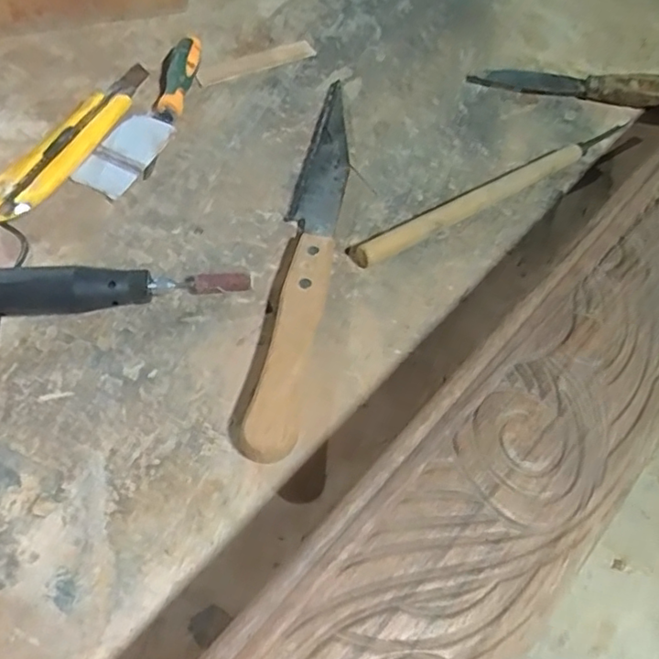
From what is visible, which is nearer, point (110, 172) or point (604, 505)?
point (604, 505)

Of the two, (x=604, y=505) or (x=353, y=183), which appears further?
(x=353, y=183)

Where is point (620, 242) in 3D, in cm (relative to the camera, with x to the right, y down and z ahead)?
(16.6, -5.0, 34.0)

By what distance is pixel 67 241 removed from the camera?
1.266 ft

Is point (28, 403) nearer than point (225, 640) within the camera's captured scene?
No

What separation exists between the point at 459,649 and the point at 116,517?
0.558 ft

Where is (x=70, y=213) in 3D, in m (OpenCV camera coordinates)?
(-0.172, -0.077, 0.396)

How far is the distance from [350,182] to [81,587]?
29.6cm

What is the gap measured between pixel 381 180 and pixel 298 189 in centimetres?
5.9

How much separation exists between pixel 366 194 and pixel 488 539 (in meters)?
0.243

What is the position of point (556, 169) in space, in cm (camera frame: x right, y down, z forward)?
(16.1, -11.3, 42.2)

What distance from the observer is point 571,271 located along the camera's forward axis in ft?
1.075

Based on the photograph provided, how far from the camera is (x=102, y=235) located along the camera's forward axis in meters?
0.389

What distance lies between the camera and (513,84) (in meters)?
0.472

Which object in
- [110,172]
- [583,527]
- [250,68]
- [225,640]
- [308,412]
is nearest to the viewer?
[225,640]

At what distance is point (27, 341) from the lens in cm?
34.6

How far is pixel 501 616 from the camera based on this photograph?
252mm

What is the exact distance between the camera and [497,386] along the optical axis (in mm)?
291

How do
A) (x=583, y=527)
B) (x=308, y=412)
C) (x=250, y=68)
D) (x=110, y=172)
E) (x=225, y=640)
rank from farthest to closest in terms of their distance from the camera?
(x=250, y=68) → (x=110, y=172) → (x=308, y=412) → (x=583, y=527) → (x=225, y=640)

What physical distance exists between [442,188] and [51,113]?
0.300m

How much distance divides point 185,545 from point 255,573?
37 mm

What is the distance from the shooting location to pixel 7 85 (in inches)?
18.40

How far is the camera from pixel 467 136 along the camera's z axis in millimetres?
441
